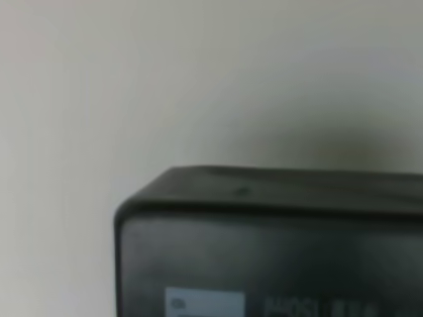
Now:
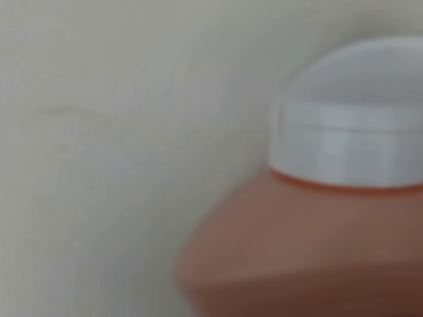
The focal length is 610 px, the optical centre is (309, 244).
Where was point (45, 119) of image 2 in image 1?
out of view
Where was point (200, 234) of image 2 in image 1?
out of view
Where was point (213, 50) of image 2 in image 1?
out of view
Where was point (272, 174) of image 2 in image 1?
out of view
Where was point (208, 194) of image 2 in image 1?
out of view
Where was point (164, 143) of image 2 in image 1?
out of view
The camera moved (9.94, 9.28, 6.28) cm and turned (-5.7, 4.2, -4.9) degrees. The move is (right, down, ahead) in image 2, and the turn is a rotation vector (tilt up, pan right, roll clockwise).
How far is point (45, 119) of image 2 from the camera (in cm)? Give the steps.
Same point in image 1: out of view, so can't triangulate
Depth by eye: about 11.0 cm
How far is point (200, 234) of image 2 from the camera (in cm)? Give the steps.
Same point in image 1: out of view, so can't triangulate
Depth by eye: about 11.8 cm
